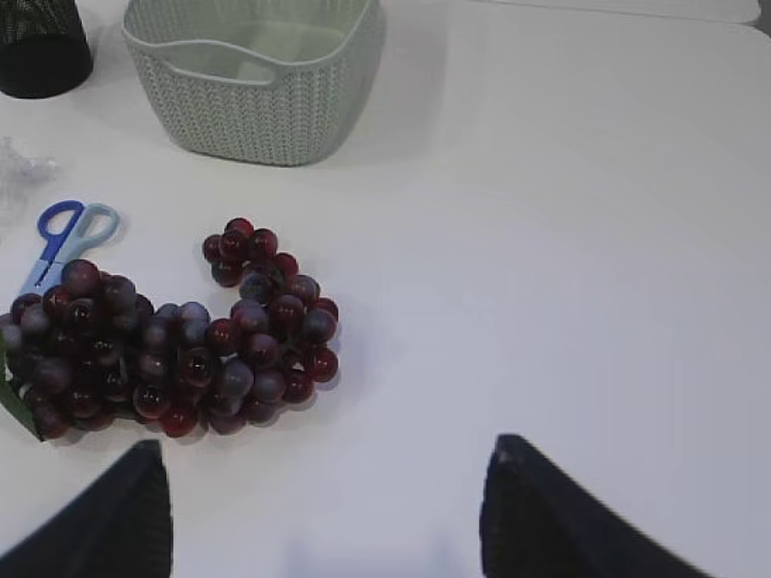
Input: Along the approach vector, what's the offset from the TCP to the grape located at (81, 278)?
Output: About 0.212 m
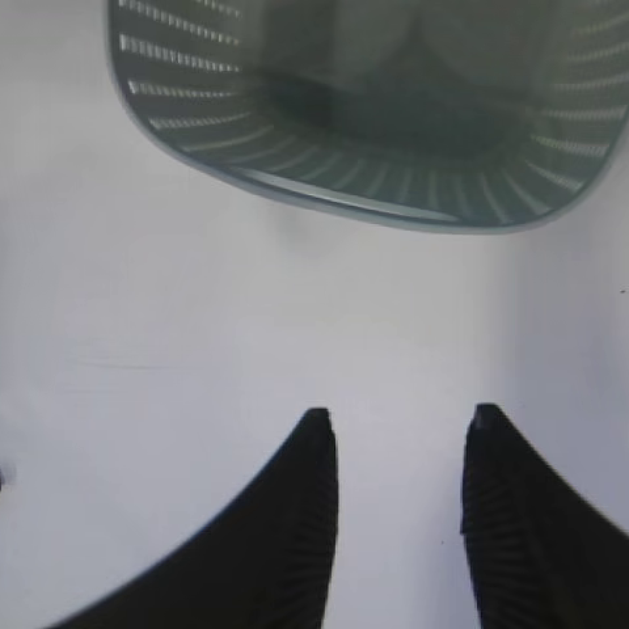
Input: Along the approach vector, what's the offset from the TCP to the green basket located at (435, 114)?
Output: About 0.172 m
